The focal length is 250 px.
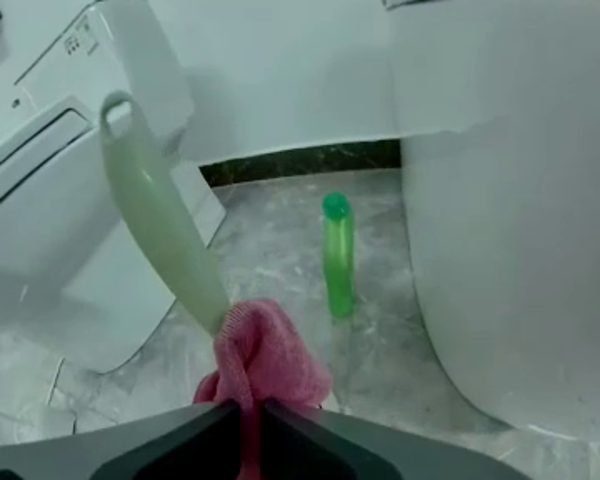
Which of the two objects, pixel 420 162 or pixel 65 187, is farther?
pixel 420 162

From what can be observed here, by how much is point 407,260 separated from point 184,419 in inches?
20.07

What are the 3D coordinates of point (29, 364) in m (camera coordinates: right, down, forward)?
(-0.799, 0.339, 0.427)

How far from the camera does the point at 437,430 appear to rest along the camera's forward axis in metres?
0.276

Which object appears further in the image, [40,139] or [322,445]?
[40,139]

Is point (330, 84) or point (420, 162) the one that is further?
point (330, 84)

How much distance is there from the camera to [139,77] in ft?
1.239

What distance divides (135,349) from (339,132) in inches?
30.30

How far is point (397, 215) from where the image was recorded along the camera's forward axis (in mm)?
613

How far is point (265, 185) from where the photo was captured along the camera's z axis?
83.3 cm

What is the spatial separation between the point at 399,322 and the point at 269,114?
0.642 meters

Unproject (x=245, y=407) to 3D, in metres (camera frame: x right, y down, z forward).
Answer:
(-0.021, 0.070, 0.089)

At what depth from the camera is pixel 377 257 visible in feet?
1.732

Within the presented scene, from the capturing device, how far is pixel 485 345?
263 millimetres

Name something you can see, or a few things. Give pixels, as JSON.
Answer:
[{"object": "pale green brush", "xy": [159, 219]}]

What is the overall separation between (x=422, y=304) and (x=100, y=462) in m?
0.465

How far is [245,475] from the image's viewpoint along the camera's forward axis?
0.267 feet

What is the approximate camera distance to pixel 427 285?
1.299 ft
